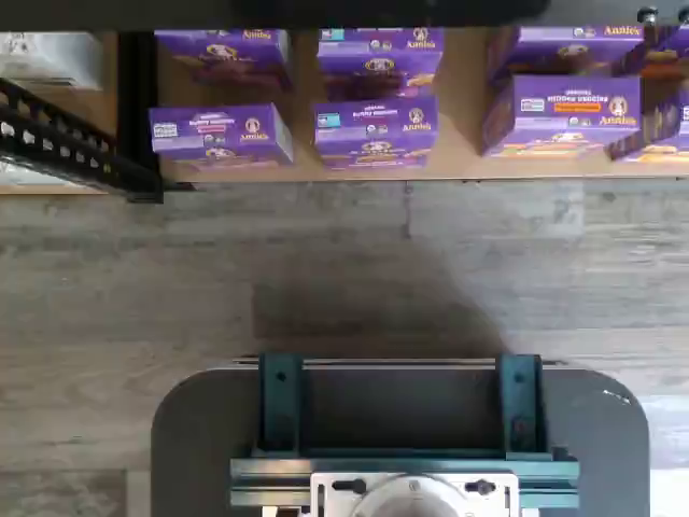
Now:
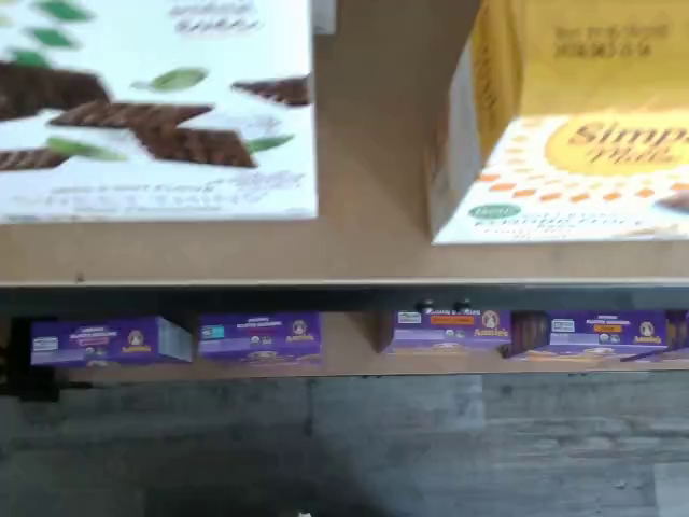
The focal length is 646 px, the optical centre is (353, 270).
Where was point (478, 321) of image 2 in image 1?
[605, 108]
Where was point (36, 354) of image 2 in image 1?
[156, 141]
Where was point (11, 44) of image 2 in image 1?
out of view
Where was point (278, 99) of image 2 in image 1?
out of view
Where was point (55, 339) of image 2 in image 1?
[174, 126]
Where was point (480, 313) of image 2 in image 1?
[608, 100]
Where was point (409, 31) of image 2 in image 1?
out of view
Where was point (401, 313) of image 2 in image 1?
[523, 101]
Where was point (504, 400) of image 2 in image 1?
[605, 206]
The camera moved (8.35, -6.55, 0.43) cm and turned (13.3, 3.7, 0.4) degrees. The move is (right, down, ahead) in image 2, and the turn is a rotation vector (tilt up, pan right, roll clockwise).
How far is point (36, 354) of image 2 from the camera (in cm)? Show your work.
Match in image 1: (156, 141)
Lens distortion: small
With the camera's turn undone = (156, 141) rotated by (-13.3, -3.7, -0.4) degrees = (113, 293)
Parallax in x = 113 - 36 = 77 px
Pixels from centre = 113 - 353 = -240 px
Depth = (focal length * move right - pixels from centre * move ahead) / parallax = (646 * 8.35 - (-240) * 0.43) / 77 = (5394.1 - (-103.2)) / 77 = 5497.3 / 77 = 71.4 cm
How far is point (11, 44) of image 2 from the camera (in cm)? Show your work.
Match in image 1: out of view, so can't triangulate
Depth ≈ 15.3 cm
